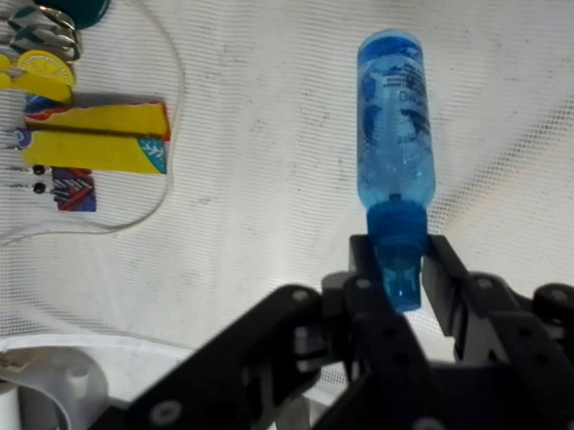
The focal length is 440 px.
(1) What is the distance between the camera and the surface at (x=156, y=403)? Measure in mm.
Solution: Close to 85 mm.
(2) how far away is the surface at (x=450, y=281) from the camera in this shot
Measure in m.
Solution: 0.132 m.
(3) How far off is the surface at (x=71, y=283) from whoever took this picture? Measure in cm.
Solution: The depth is 34.3 cm.
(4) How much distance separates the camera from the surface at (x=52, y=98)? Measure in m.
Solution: Its depth is about 0.297 m.
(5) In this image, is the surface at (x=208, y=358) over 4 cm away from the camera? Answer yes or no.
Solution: yes
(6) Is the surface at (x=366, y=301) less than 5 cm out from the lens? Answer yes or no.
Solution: no
